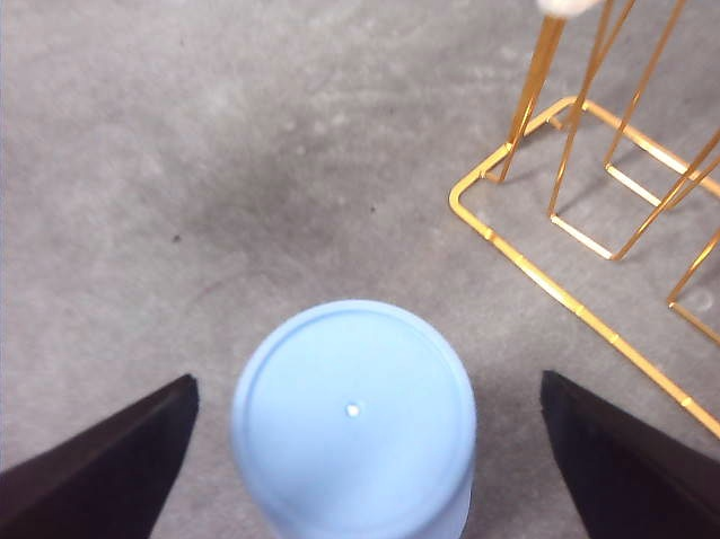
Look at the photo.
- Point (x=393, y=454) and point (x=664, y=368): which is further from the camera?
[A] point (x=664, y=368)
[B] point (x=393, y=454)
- A
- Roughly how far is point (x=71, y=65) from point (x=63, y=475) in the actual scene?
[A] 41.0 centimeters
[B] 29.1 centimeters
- A
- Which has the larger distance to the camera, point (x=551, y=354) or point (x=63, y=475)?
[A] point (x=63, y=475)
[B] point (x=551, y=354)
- B
